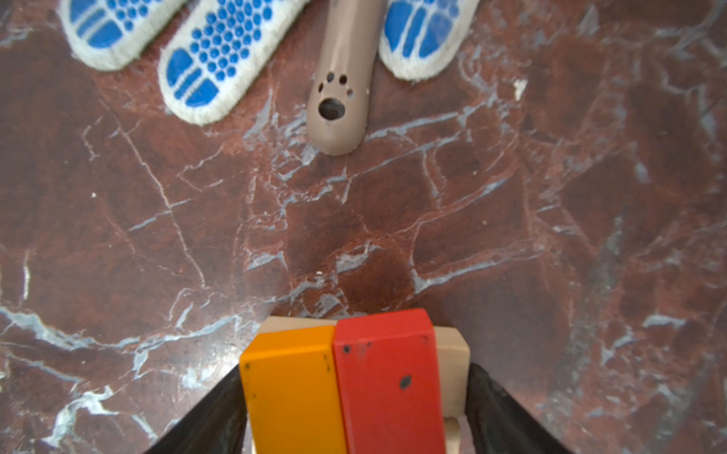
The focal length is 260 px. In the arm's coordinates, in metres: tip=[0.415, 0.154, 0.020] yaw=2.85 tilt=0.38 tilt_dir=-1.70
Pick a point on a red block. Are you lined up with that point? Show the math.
Red block: pixel (384, 345)
Where the gripper would land: (351, 375)
Offset right in the image: about 0.010 m
Offset up in the image: about 0.021 m
Image right, in the arm's axes = (cos(yaw), sin(yaw)) = (cos(2.85), sin(2.85)) = (-0.958, 0.287)
Image up, in the arm's axes = (-sin(yaw), cos(yaw)) = (-0.287, -0.958)
Move = offset right * image right + offset up * image up = 0.010 * (-0.958, 0.287) + 0.021 * (-0.287, -0.958) = (-0.016, -0.017) m
Target = tip + move = (0.415, 0.154) + (-0.016, -0.017) = (0.399, 0.137) m
Length of the move = sqrt((-0.016)^2 + (-0.017)^2) = 0.023 m
Lined up (within 0.02 m)? 0.023 >= 0.02, so no
